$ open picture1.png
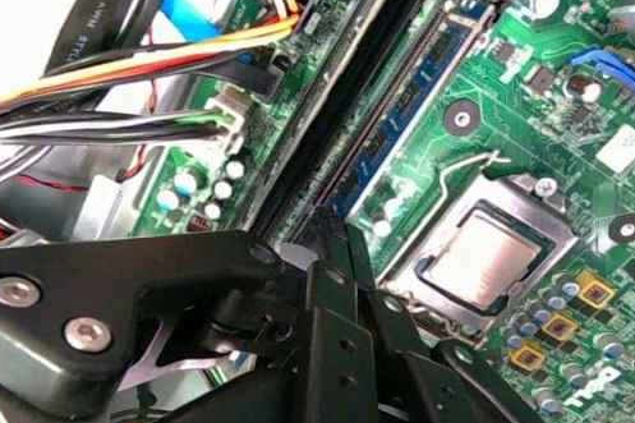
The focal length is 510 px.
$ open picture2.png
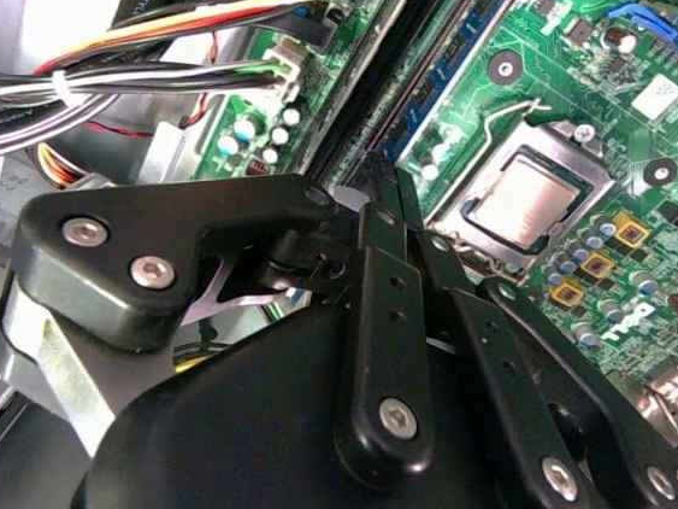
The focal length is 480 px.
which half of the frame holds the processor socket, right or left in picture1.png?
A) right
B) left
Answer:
A
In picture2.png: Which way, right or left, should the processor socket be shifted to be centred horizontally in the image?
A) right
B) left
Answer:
B
